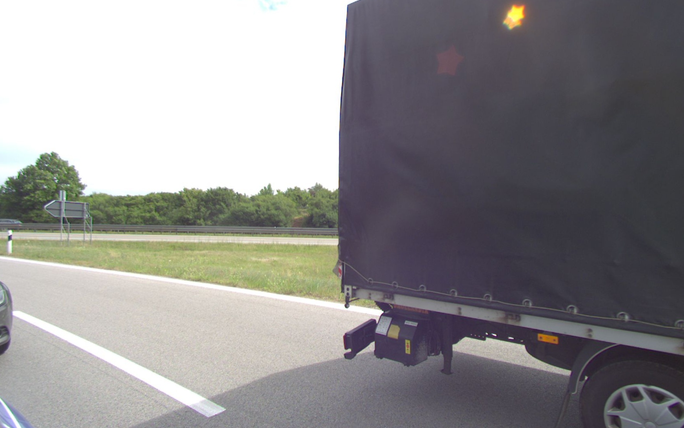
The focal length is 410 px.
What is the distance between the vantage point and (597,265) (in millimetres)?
2172

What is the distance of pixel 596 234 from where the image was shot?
7.16 ft

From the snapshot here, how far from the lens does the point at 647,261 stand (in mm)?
2059

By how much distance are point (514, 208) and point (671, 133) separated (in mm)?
821

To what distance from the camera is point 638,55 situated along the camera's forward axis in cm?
209

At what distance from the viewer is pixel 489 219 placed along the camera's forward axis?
8.40ft

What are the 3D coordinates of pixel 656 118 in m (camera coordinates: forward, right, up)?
(2.05, 1.56, 0.46)

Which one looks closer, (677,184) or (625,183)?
(677,184)

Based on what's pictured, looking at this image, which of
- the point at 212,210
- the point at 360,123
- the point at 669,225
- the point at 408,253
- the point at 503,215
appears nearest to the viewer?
the point at 669,225

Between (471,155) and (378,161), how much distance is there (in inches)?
30.6

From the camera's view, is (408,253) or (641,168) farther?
(408,253)

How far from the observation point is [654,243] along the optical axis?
81.1 inches

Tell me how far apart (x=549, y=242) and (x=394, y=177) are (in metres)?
1.15

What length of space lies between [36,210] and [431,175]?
78144 mm

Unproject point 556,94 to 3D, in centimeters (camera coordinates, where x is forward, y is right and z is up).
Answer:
(236, 123, 66)

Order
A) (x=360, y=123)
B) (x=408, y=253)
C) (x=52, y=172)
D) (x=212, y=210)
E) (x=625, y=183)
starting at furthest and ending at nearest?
1. (x=52, y=172)
2. (x=212, y=210)
3. (x=360, y=123)
4. (x=408, y=253)
5. (x=625, y=183)

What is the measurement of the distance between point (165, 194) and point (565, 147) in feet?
241

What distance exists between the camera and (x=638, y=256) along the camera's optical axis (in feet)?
6.98

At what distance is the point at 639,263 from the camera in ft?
6.70

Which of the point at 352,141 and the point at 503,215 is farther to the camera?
the point at 352,141

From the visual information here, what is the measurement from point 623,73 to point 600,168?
1.61 ft

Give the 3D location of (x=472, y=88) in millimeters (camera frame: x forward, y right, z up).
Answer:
(2710, 865, 806)

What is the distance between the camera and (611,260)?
2170mm
